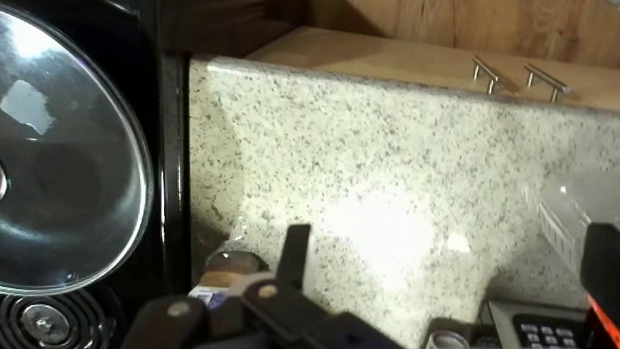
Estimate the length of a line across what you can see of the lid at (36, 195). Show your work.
True size ≈ 25.9 cm
Endpoints: (36, 20), (36, 294)
Apparent size = 294 - 20 = 274 px
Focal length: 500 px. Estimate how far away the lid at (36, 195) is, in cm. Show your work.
Depth = focal length * true size / apparent size = 500 * 25.9 / 274 = 47.3 cm
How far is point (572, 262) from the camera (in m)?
0.487
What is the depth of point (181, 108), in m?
0.520
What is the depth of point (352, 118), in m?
0.543
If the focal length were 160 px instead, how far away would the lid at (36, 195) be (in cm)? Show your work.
Depth = focal length * true size / apparent size = 160 * 25.9 / 274 = 15.1 cm
